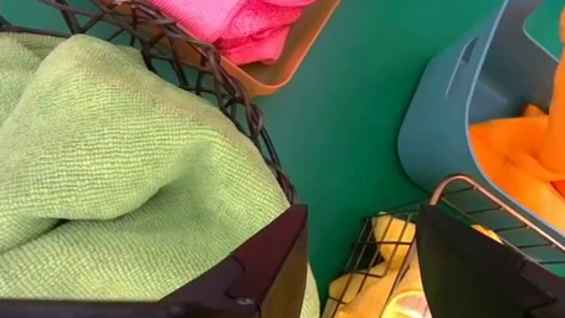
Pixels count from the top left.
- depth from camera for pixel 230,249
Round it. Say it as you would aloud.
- Nineteen centimetres.
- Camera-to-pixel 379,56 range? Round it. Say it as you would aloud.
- Forty centimetres.
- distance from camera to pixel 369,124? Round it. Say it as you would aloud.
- Thirty-nine centimetres.
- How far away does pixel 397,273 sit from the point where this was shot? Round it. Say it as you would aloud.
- Twenty-four centimetres.
